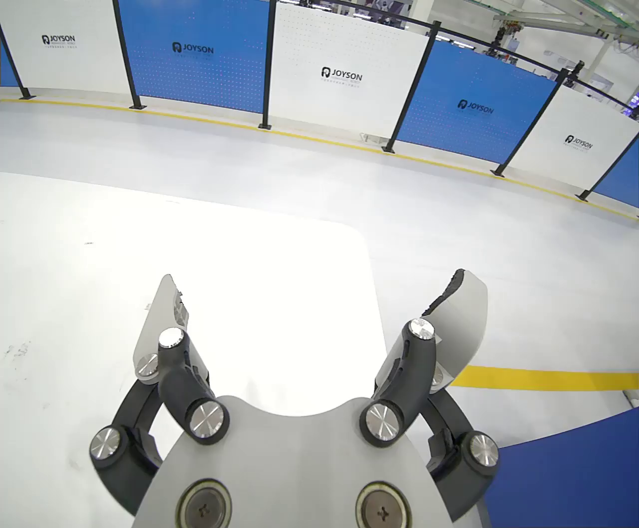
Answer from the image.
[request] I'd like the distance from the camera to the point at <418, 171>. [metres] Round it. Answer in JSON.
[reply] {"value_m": 2.47}
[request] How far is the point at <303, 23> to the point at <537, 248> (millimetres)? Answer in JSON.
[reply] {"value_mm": 2756}
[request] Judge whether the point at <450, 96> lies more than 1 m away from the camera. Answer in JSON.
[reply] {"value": true}
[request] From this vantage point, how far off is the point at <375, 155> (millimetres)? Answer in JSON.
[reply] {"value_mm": 2578}
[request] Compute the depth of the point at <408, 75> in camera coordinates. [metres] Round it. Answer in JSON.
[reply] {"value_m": 2.19}
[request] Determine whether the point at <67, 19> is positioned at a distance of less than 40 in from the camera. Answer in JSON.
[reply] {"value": false}
